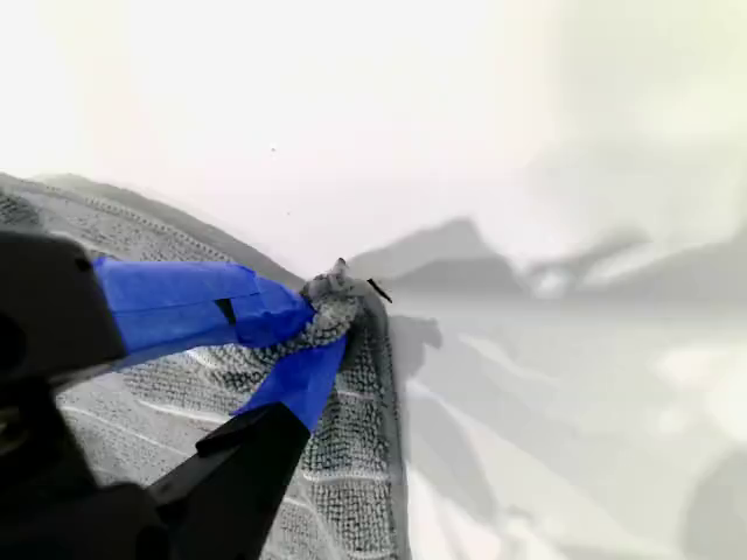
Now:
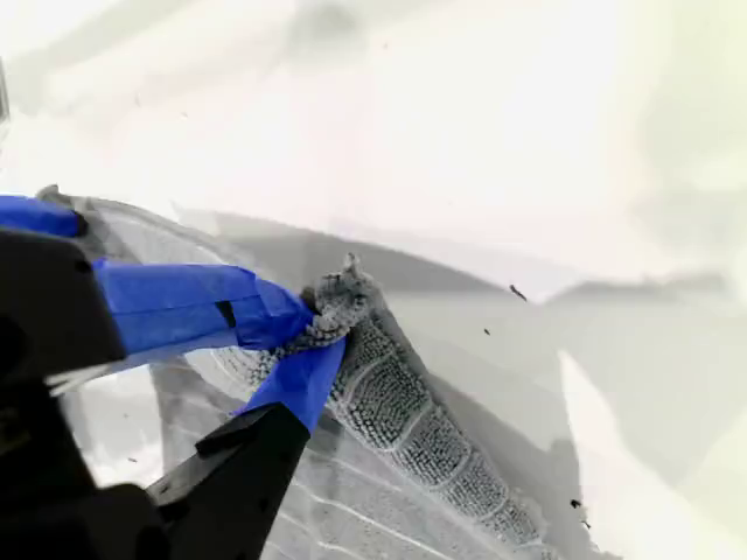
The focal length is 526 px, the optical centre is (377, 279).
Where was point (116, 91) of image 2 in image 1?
out of view
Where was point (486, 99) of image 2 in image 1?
out of view
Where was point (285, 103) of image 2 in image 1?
out of view
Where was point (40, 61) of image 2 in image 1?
out of view
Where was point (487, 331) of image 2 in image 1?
hidden
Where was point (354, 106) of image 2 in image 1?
out of view
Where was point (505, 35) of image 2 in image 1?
out of view
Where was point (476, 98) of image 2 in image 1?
out of view
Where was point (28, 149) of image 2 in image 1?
out of view
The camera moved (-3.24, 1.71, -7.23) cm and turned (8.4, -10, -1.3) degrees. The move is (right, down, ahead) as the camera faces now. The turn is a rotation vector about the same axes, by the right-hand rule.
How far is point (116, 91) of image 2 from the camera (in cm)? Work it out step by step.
Same point in image 1: out of view, so can't triangulate
Depth by eye ≈ 30.4 cm
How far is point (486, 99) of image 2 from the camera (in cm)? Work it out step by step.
Same point in image 1: out of view, so can't triangulate
Depth by eye ≈ 18.4 cm
